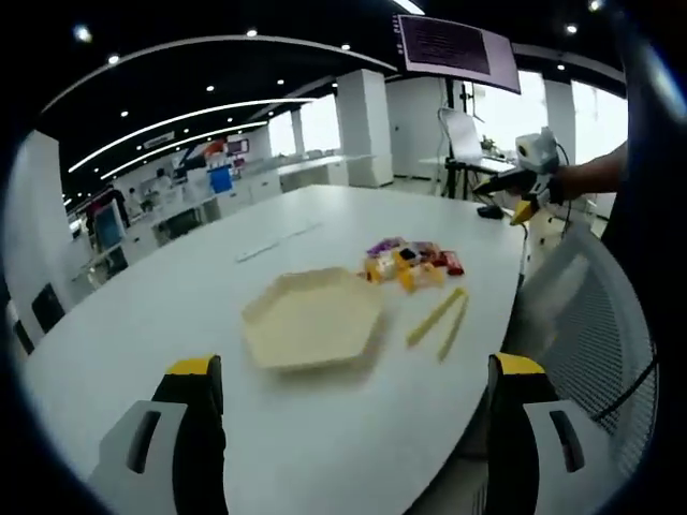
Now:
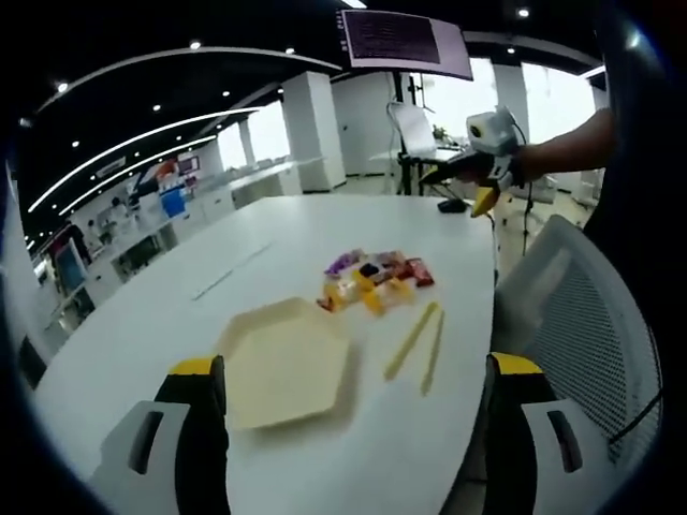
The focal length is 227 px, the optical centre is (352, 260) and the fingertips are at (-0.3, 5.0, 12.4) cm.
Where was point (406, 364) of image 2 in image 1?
[428, 335]
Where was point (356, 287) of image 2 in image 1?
[394, 265]
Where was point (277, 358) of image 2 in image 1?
[313, 316]
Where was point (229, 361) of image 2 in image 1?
[266, 316]
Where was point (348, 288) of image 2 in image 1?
[387, 265]
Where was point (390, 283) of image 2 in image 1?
[424, 266]
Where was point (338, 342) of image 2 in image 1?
[371, 307]
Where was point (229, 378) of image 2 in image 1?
[264, 328]
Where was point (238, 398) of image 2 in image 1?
[269, 345]
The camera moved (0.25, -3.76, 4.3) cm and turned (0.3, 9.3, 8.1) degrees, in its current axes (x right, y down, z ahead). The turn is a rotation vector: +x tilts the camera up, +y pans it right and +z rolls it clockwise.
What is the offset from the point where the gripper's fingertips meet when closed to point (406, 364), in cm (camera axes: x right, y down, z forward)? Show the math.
Match in image 1: (428, 335)
Lens distortion: too large to triangulate
Depth by eye: about 25.4 cm
Right of the camera: about 6.7 cm
Down from the camera: about 12.8 cm
From the fingertips = (right, down, depth) - fingertips = (6.7, 12.8, 25.4) - (-0.3, 5.0, 12.4) = (7.0, 7.8, 13.0) cm
Between the fingers? no
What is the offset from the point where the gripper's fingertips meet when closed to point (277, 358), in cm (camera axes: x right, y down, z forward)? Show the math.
Match in image 1: (313, 316)
Lens distortion: too large to triangulate
Depth by eye: about 28.2 cm
Right of the camera: about -10.5 cm
Down from the camera: about 13.6 cm
From the fingertips = (right, down, depth) - fingertips = (-10.5, 13.6, 28.2) - (-0.3, 5.0, 12.4) = (-10.2, 8.6, 15.8) cm
Between the fingers? no
